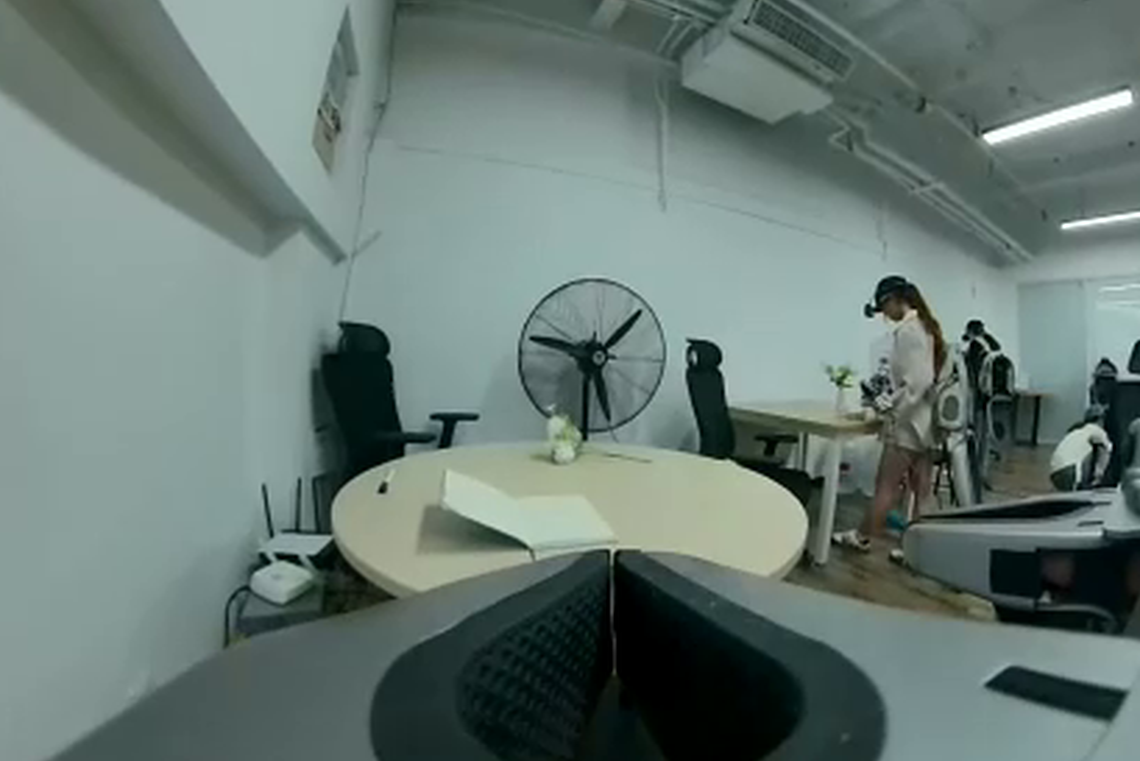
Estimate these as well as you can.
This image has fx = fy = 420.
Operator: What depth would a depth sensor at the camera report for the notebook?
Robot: 0.75 metres
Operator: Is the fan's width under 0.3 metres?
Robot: no
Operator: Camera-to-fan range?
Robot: 2.13 metres
